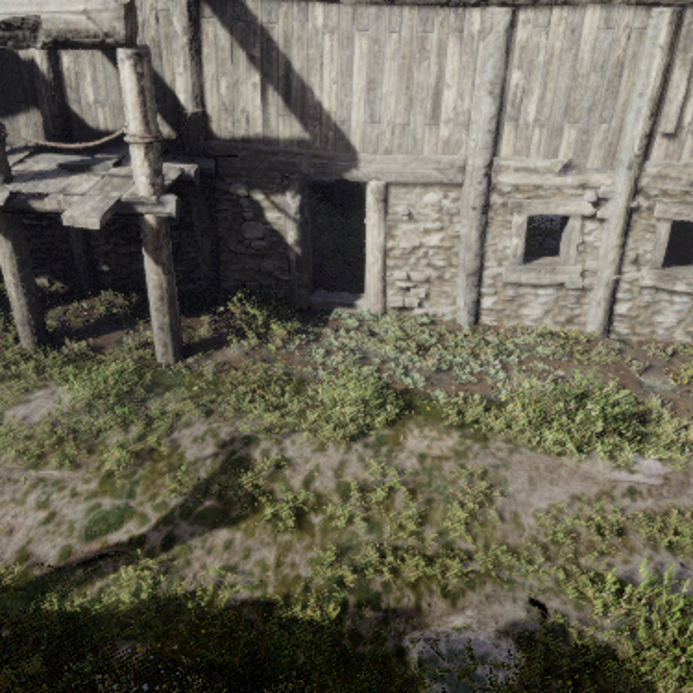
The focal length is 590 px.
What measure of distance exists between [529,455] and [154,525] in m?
5.15

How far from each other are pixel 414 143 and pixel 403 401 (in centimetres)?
434

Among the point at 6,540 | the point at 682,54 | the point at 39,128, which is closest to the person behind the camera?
the point at 6,540

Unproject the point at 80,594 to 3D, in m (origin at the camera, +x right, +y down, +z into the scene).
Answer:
(-2.89, 2.71, 6.12)

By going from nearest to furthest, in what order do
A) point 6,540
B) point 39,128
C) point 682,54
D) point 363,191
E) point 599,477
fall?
point 6,540 < point 599,477 < point 682,54 < point 39,128 < point 363,191

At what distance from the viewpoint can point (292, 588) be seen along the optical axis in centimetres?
625

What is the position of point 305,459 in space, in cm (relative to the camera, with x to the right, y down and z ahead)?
(-56, 159, 804)

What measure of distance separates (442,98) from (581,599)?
776 centimetres

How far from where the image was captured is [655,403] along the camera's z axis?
953 cm

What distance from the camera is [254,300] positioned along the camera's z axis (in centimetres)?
1185

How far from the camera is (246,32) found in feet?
32.3

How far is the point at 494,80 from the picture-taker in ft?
32.0

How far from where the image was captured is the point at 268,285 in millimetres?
10975

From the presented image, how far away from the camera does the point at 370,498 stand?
7.45 m

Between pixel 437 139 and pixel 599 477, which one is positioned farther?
pixel 437 139

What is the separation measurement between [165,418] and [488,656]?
212 inches

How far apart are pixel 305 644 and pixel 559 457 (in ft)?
14.8

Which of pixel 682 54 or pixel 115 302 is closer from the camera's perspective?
pixel 682 54

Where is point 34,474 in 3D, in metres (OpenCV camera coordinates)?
(-4.09, 1.70, 7.59)

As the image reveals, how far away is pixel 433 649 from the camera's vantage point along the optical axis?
5.74 m

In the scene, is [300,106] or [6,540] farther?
[300,106]

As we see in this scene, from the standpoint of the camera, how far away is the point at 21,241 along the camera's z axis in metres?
9.48

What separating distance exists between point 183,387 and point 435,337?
4.58 meters
